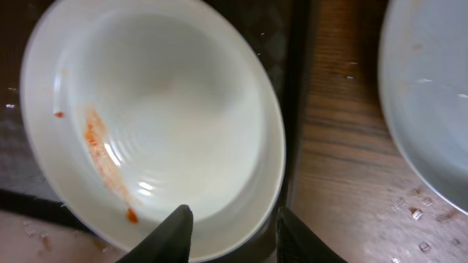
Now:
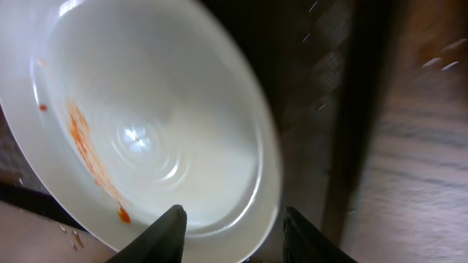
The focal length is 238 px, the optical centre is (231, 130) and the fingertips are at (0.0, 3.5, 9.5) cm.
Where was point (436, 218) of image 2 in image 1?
[352, 189]
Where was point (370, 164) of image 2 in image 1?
[302, 146]
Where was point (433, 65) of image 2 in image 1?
[337, 77]
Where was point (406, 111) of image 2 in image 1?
[322, 106]
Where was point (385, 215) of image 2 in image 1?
[319, 189]
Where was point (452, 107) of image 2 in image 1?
[352, 104]
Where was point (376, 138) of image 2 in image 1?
[304, 125]
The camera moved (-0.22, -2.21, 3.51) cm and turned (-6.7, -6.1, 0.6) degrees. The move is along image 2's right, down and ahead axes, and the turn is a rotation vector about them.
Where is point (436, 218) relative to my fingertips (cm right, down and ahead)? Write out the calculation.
In image 1: (352, 189)
Lens distortion: small
Without the rotation = (352, 189) rotated by (6.7, 6.1, -0.6) degrees = (383, 161)
Disparity in y = 161 - 218 = -57 px
Pixels from centre = 161 - 130 = 31 px
Depth = (focal length · move down - pixels from centre · move ahead) / disparity = (238 · (-2.21) - 31 · 3.51) / (-57) = (-525.98 - 108.81) / (-57) = -634.79 / (-57) = 11.1 cm
Right of the camera ≈ 9.7 cm
Down from the camera ≈ 4.2 cm
Offset = (right, down, depth) - fingertips = (9.7, 4.2, 11.1) - (0.0, 3.5, 9.5) = (9.7, 0.7, 1.6) cm
Would the fingertips close on that exact spot? no
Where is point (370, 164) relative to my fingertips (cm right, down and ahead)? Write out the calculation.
In image 1: (302, 146)
Lens distortion: small
Without the rotation = (302, 146) rotated by (6.7, 6.1, -0.6) degrees = (331, 117)
Disparity in y = 117 - 164 = -47 px
Pixels from centre = 117 - 130 = -13 px
Depth = (focal length · move down - pixels from centre · move ahead) / disparity = (238 · (-2.21) - (-13) · 3.51) / (-47) = (-525.98 - (-45.63)) / (-47) = -480.35 / (-47) = 10.2 cm
Right of the camera = (x - centre x) · depth / focal length = (370 - 231) · 10.2 / 238 = 6.0 cm
Down from the camera = (y - centre y) · depth / focal length = (164 - 130) · 10.2 / 238 = 1.5 cm
Offset = (right, down, depth) - fingertips = (6.0, 1.5, 10.2) - (0.0, 3.5, 9.5) = (6.0, -2.0, 0.7) cm
Would the fingertips close on that exact spot? no
